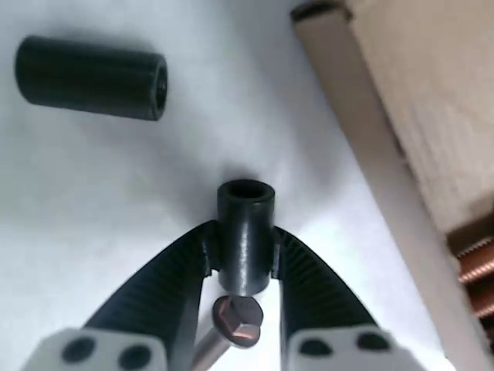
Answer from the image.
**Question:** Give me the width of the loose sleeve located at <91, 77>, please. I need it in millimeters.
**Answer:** I'd say 16 mm.

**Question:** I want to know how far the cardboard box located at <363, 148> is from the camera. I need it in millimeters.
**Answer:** It's roughly 97 mm from the lens.

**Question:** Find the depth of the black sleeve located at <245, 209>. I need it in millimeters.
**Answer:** I'd say 102 mm.

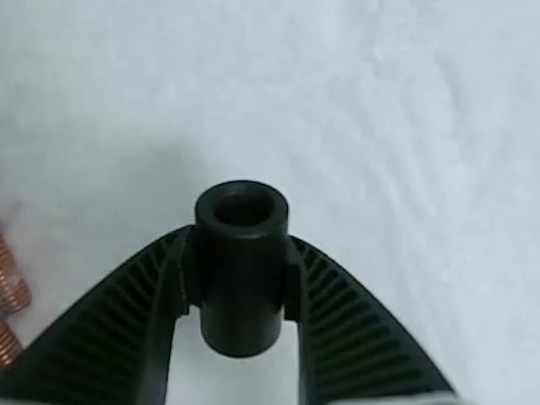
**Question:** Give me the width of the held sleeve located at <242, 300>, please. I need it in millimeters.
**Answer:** I'd say 25 mm.

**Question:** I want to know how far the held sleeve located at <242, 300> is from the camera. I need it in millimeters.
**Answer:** It's roughly 124 mm from the lens.

